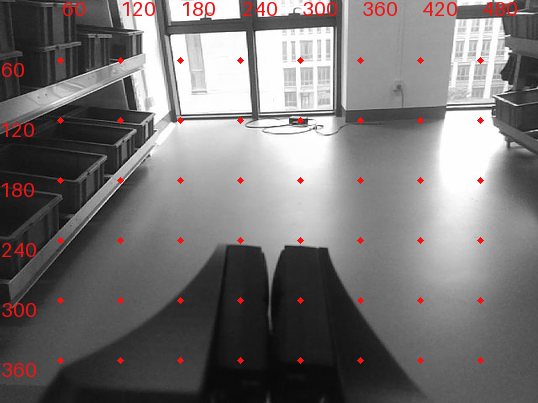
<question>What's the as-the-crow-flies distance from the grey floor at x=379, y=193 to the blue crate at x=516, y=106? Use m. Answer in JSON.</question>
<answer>{"value_m": 0.97}</answer>
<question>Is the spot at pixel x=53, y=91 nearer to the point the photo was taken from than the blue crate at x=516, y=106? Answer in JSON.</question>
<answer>{"value": true}</answer>
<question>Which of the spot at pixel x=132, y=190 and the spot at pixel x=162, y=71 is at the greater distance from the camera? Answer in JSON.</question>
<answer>{"value": "spot at pixel x=162, y=71"}</answer>
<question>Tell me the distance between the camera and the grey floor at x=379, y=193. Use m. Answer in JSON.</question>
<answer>{"value_m": 2.27}</answer>
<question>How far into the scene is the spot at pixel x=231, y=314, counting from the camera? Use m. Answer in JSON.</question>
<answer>{"value_m": 0.09}</answer>
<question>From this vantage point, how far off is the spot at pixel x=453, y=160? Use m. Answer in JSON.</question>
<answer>{"value_m": 2.65}</answer>
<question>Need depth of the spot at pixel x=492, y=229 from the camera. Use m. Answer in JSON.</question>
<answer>{"value_m": 1.87}</answer>
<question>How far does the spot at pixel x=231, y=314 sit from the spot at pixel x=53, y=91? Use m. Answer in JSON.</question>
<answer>{"value_m": 1.81}</answer>
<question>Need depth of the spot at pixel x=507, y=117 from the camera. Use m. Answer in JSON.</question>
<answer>{"value_m": 2.54}</answer>
